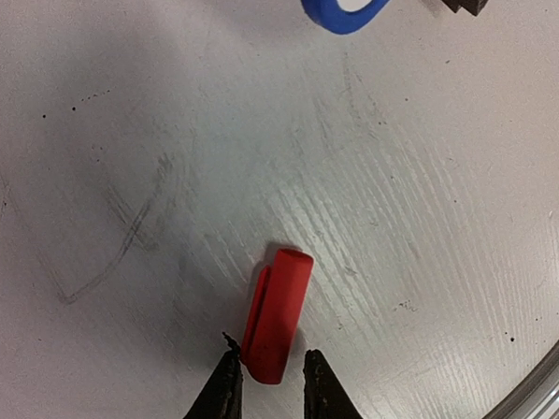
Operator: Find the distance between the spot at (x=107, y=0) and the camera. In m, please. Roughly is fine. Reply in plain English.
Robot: Depth: 0.07 m.
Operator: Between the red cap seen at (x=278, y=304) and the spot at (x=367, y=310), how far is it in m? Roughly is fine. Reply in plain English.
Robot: ~0.03 m
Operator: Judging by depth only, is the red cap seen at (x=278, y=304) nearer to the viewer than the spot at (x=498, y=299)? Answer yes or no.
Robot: Yes.
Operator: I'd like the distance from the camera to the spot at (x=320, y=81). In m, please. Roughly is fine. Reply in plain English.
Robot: The depth is 0.09 m.
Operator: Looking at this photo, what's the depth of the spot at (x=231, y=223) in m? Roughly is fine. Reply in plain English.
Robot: It's 0.09 m away.
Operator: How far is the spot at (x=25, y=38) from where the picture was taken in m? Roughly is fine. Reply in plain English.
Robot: Maybe 0.07 m.
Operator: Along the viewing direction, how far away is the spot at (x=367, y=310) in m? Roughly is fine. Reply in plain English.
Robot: 0.10 m from the camera.
